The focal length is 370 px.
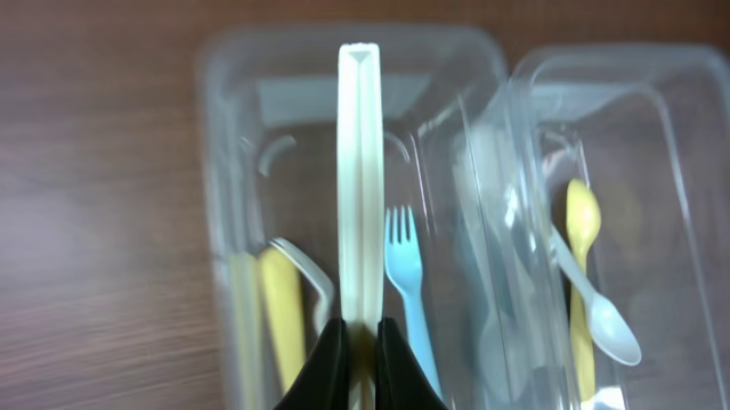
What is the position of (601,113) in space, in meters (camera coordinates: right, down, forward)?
(0.194, -0.076, 0.301)

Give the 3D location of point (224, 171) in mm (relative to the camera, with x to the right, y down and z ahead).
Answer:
(-90, -22, 234)

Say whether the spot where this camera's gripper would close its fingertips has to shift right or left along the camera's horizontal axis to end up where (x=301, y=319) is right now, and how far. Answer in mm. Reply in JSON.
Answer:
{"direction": "left", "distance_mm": 39}

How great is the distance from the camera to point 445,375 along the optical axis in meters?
0.249

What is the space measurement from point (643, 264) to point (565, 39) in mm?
194

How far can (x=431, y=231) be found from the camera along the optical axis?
10.14 inches

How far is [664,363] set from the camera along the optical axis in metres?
0.287

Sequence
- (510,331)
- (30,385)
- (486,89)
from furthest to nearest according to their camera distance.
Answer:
(486,89)
(510,331)
(30,385)

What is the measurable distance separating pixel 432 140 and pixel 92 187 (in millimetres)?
218

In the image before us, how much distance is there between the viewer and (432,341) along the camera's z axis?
0.818 feet

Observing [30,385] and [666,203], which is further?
[666,203]

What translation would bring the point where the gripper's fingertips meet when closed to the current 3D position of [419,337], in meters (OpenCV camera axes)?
(0.037, 0.055, 0.152)

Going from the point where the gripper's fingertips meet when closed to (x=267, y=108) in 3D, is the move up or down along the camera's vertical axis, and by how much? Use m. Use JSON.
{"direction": "up", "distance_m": 0.098}

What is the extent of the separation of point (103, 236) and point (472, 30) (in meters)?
0.291

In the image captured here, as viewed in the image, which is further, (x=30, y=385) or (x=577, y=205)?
(x=577, y=205)

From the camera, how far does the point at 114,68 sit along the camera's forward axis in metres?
0.227

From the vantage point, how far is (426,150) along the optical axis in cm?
26.3

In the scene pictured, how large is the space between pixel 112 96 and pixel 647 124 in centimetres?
40.3

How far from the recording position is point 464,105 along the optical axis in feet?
0.893

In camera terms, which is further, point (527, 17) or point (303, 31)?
point (527, 17)

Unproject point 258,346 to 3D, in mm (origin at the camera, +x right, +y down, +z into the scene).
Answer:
(-66, 87, 227)

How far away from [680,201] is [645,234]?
0.049 meters

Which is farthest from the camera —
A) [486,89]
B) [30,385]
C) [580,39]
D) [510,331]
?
[580,39]

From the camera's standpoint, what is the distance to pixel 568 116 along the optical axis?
0.293 metres

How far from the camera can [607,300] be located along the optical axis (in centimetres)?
26.8

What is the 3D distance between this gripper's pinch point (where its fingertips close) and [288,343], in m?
0.143

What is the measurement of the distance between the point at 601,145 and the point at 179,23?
325 mm
